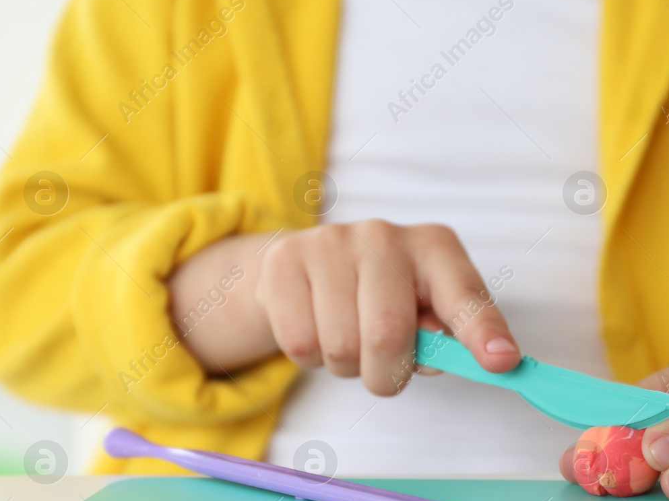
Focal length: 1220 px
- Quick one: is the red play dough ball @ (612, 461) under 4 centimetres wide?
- yes
